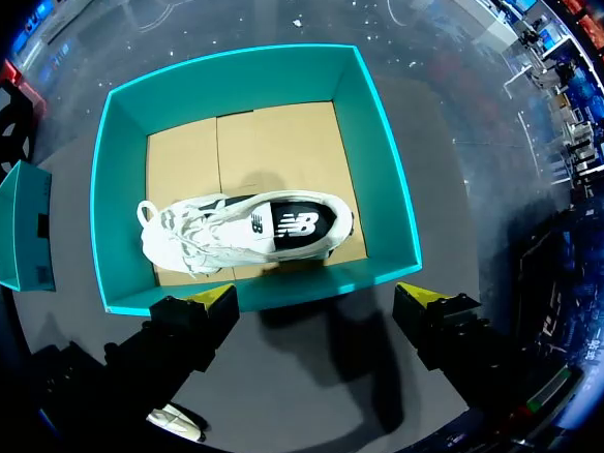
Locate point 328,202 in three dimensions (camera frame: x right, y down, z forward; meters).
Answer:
(0.027, -0.025, 0.221)

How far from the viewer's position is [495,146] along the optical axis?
1.34 metres

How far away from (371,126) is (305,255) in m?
0.18

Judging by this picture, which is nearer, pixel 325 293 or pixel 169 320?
pixel 169 320

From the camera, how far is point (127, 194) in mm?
250

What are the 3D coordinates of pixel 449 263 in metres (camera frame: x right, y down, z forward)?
(0.292, 0.080, 0.364)

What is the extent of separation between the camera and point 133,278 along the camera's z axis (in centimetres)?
23.9

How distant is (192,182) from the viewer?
319 millimetres

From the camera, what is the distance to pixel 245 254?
0.23 metres

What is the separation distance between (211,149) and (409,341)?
494 millimetres

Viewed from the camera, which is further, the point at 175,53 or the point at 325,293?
the point at 175,53

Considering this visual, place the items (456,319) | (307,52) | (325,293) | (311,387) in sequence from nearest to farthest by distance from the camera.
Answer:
(456,319), (325,293), (307,52), (311,387)

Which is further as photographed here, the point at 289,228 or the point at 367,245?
the point at 367,245

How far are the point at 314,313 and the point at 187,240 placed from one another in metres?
0.22

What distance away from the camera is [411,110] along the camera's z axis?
381 mm

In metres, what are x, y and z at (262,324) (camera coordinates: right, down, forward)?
(-0.064, 0.155, 0.319)

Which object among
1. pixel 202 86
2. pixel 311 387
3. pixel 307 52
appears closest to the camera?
pixel 307 52

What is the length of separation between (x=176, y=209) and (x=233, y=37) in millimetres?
425

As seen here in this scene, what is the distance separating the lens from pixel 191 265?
244 millimetres

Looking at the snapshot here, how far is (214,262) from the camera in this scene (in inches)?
9.35

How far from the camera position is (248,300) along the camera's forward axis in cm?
19.9

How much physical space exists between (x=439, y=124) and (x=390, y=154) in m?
0.31

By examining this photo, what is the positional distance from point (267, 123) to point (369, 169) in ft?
0.62
